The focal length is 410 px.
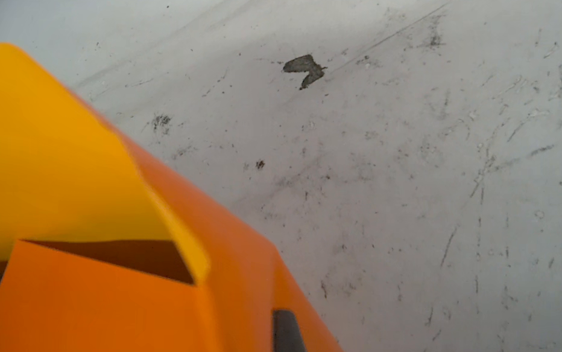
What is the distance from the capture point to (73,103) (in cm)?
8.7

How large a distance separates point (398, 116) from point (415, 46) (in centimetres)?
4.9

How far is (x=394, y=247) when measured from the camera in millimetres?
229

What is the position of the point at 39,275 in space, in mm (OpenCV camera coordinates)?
(-73, 27, 127)

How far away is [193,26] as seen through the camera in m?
0.347

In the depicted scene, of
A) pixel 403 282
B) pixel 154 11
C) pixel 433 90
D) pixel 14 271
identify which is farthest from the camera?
pixel 154 11

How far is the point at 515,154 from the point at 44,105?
8.74 inches

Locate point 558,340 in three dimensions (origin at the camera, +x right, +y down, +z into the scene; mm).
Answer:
(118, 63, 194)

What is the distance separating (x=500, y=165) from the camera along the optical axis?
0.223 m

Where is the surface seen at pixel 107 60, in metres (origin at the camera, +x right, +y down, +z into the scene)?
(-0.168, -0.106, 0.373)

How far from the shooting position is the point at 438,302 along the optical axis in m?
0.214

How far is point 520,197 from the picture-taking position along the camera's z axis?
0.215 m

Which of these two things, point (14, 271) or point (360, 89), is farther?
point (360, 89)

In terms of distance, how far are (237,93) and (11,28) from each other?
0.357 metres

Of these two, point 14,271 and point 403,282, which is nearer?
point 14,271

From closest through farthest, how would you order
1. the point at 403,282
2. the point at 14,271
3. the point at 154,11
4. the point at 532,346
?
the point at 14,271
the point at 532,346
the point at 403,282
the point at 154,11

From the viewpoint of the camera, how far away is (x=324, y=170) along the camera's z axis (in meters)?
0.257

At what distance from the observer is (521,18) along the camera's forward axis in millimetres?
245

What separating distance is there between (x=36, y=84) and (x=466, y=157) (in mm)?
213

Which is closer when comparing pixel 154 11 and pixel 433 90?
pixel 433 90

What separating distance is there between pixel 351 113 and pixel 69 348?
0.644ft

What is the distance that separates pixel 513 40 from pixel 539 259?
4.70 inches

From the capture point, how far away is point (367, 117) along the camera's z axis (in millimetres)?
259
